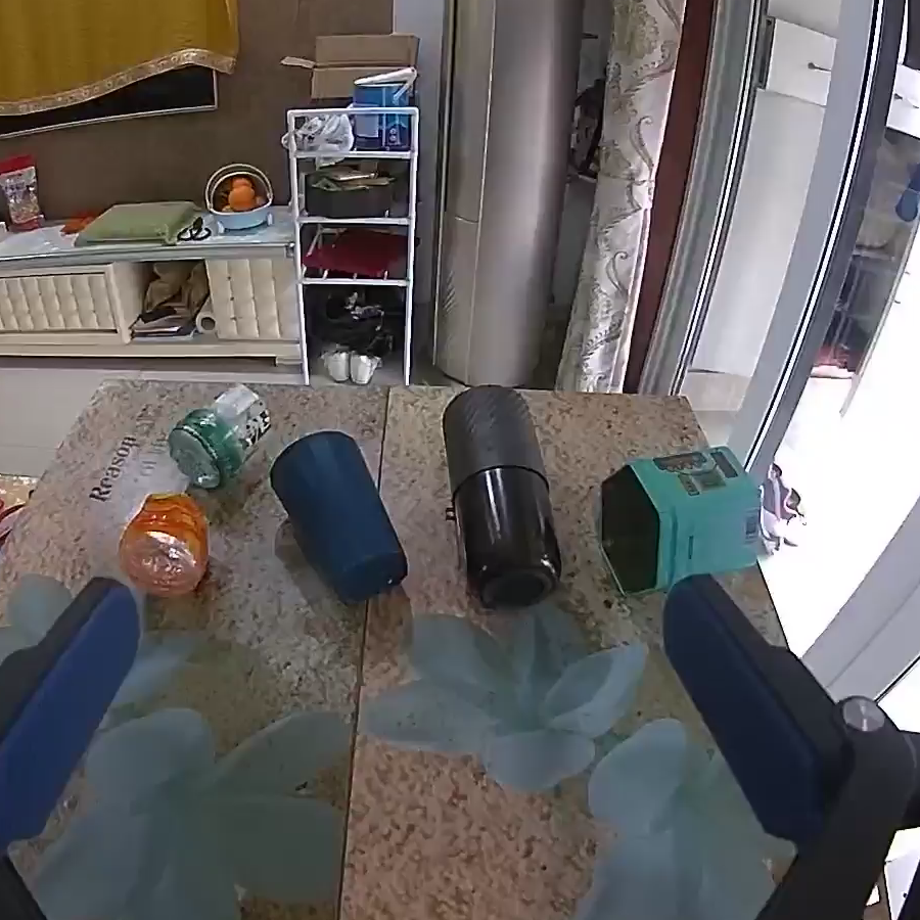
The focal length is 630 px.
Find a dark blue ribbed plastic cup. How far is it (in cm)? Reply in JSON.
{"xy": [339, 518], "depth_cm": 42.0}
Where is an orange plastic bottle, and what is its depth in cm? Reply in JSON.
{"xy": [166, 544], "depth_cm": 40.0}
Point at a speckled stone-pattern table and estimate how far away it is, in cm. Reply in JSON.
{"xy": [501, 881], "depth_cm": 27.2}
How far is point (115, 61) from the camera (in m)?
1.56
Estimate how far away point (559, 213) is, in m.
1.62
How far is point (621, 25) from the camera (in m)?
1.15
